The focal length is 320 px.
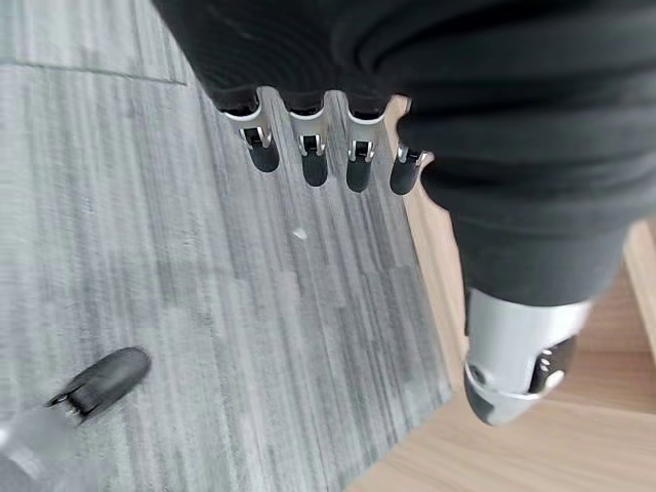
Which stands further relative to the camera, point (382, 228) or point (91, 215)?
point (382, 228)

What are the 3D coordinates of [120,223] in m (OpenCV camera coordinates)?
(-0.357, -0.066, 0.534)

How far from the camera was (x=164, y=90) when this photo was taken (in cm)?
61.3

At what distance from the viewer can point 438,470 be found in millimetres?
527

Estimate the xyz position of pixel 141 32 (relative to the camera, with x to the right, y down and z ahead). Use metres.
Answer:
(-0.371, -0.445, 0.615)

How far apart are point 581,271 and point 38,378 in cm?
61.7

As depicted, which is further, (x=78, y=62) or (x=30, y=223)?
(x=78, y=62)

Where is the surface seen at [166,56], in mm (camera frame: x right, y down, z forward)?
(-330, -406, 629)

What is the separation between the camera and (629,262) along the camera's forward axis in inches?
19.52

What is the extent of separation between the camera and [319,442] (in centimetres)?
63.5

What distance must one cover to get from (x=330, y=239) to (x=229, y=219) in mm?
230

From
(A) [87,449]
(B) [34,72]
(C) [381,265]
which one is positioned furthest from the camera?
(C) [381,265]

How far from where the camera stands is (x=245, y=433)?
57.0cm

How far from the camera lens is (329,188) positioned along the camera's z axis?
2.517ft

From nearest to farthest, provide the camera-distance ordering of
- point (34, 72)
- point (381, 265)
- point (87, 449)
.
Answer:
point (87, 449) < point (34, 72) < point (381, 265)

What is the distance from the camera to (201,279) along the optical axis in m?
0.58

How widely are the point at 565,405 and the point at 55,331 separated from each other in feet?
2.72

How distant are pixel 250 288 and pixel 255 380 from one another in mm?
172

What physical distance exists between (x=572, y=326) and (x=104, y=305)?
1.941 ft

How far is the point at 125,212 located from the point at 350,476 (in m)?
0.66

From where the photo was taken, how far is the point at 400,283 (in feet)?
2.70

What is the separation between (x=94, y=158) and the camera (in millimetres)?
535

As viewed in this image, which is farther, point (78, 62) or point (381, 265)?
point (381, 265)
